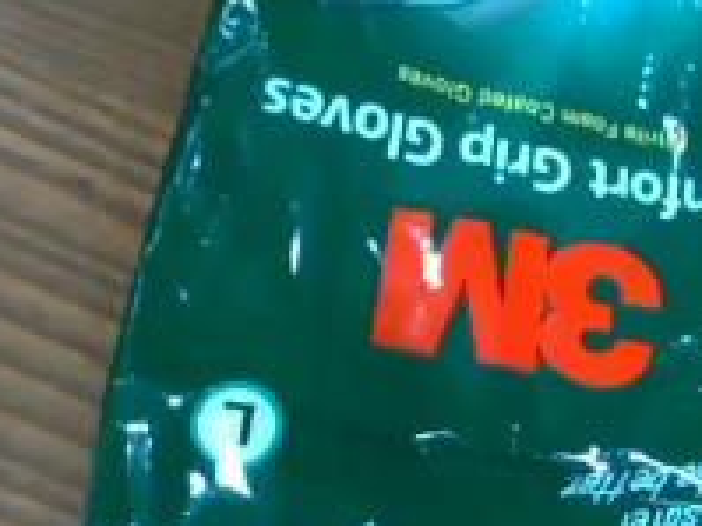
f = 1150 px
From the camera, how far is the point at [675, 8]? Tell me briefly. I'd say 25.0 cm.
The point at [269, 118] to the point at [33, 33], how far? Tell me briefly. Around 4.9 cm, point to point.
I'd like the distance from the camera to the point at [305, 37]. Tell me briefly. About 23.2 cm.
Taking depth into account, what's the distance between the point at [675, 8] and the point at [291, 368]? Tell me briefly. approx 11.9 cm
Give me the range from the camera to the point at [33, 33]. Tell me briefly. I'd say 23.4 cm.
